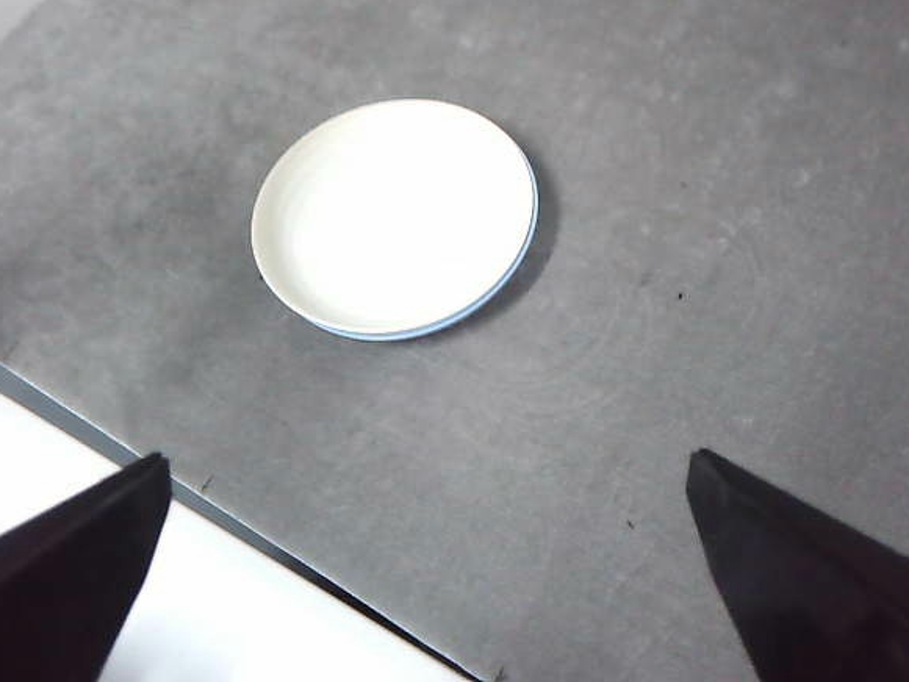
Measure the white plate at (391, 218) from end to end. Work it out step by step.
Actual size ≈ 19.9 cm
Endpoints: (299, 315), (491, 122)
Size in the image = √((491 − 299)² + (315 − 122)²) = 272 px
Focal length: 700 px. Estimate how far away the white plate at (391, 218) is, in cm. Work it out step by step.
Depth = focal length × actual size / size in the image = 700 × 19.9 / 272 = 51.2 cm
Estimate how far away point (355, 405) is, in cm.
46.7
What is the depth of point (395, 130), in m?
0.55
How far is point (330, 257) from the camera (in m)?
0.52
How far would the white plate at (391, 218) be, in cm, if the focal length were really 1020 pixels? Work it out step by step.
Depth = focal length × actual size / size in the image = 1020 × 19.9 / 272 = 74.6 cm
